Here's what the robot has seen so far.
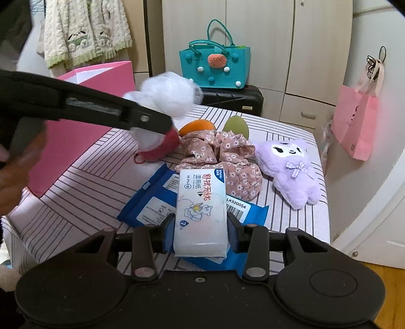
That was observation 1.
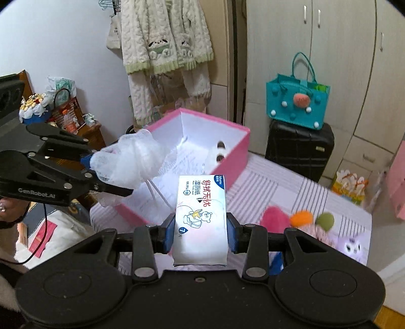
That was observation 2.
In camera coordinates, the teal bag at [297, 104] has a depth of 71 centimeters.
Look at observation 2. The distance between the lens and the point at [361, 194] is 83 centimeters.
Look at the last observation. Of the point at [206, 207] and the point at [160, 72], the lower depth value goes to the point at [206, 207].
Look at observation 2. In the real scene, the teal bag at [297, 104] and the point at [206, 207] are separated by 77 centimeters, point to point.
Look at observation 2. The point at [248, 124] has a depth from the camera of 115 centimeters.
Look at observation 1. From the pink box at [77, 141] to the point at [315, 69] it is 106 centimeters.
